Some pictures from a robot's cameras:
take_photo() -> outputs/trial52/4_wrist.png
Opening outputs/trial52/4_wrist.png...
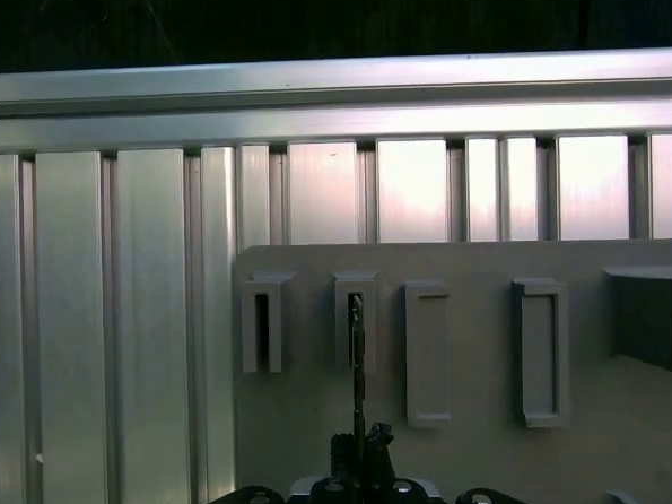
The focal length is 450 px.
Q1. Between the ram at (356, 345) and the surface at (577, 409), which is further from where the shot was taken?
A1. The surface at (577, 409)

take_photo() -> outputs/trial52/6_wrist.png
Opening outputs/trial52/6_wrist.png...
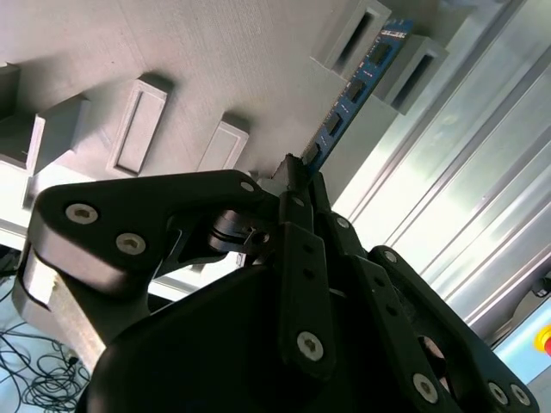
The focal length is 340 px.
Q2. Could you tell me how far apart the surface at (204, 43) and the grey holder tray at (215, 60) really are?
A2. 10mm

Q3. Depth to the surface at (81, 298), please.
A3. 69mm

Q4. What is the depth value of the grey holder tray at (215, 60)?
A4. 179mm

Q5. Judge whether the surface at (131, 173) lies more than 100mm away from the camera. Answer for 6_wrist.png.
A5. Yes

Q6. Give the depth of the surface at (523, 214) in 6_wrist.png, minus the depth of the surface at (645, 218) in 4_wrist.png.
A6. 47mm

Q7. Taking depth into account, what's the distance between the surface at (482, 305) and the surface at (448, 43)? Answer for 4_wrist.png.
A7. 976mm

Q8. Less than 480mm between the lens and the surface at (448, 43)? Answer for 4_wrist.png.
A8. No

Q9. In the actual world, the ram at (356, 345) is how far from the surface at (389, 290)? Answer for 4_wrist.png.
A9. 37mm

